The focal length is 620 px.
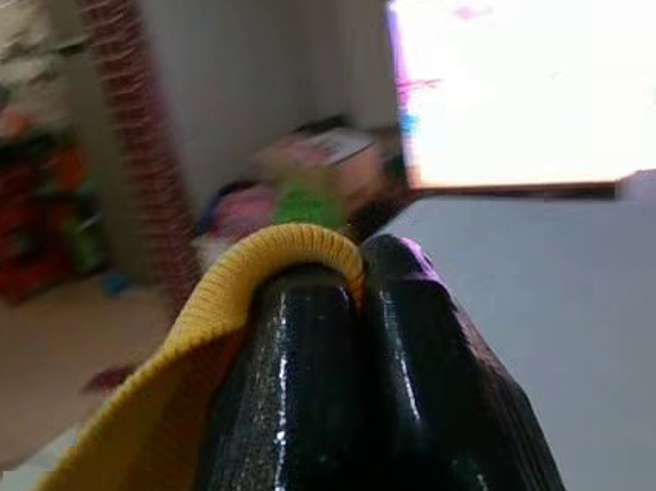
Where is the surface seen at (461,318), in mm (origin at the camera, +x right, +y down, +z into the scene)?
(17, 9, 80)

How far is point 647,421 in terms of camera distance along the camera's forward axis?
1.136ft

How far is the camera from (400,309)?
0.235 feet

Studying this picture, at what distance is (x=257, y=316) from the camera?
0.074 m

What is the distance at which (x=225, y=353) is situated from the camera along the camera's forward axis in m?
0.074

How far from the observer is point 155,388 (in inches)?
2.84

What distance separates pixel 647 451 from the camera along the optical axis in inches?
12.74

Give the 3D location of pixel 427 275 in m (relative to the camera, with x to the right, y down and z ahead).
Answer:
(0.013, 0.004, 0.081)

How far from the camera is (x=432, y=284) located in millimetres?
77

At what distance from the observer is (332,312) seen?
71mm

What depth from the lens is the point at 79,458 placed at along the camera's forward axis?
0.071 metres

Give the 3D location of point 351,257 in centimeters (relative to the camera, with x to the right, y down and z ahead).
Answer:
(0.3, 0.2, 8.5)
